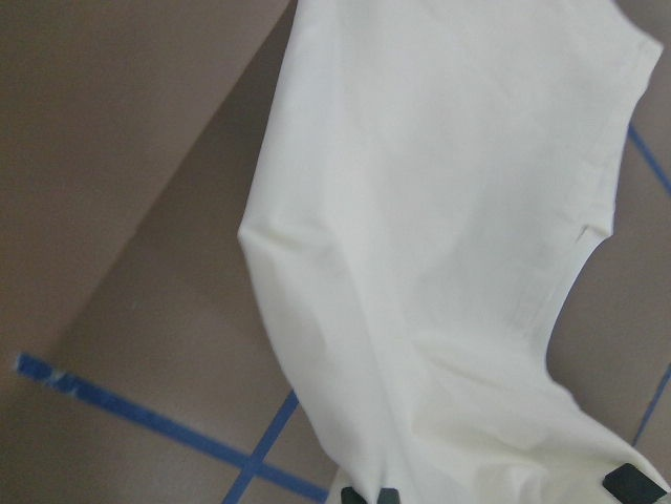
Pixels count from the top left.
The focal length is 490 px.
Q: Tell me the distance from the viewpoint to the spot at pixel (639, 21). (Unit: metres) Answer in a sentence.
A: The spot at pixel (639, 21) sits 0.451 meters from the camera.
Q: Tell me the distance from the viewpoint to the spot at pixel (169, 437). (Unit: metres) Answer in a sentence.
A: The spot at pixel (169, 437) sits 0.298 meters from the camera.
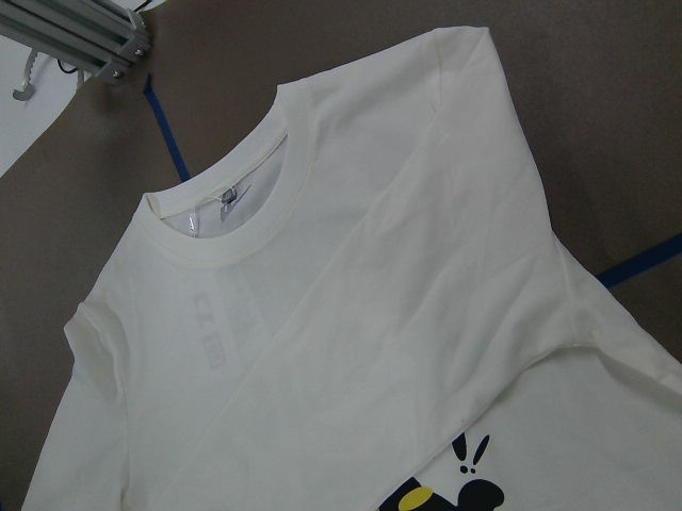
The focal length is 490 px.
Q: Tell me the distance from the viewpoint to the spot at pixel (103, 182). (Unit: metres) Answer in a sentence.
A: The spot at pixel (103, 182) sits 0.495 meters from the camera.
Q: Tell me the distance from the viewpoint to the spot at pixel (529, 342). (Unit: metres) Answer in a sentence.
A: The spot at pixel (529, 342) sits 0.301 meters from the camera.
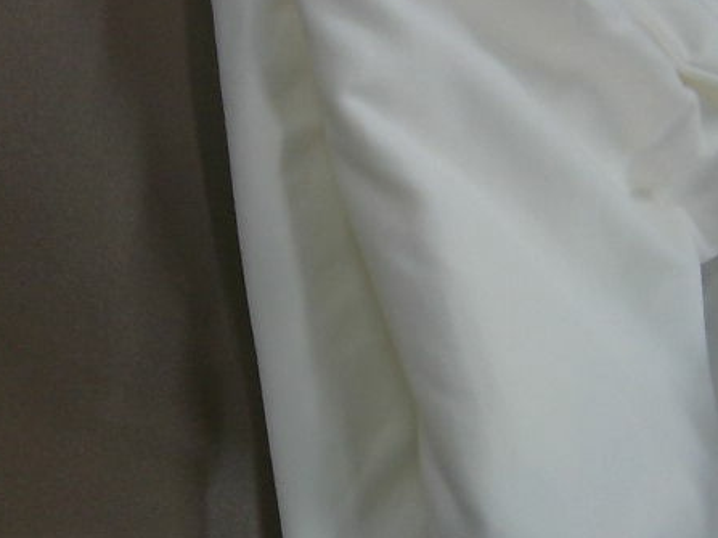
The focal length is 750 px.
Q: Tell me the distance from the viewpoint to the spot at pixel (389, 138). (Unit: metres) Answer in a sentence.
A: The spot at pixel (389, 138) sits 0.161 meters from the camera.
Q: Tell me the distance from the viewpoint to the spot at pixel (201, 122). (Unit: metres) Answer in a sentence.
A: The spot at pixel (201, 122) sits 0.178 meters from the camera.
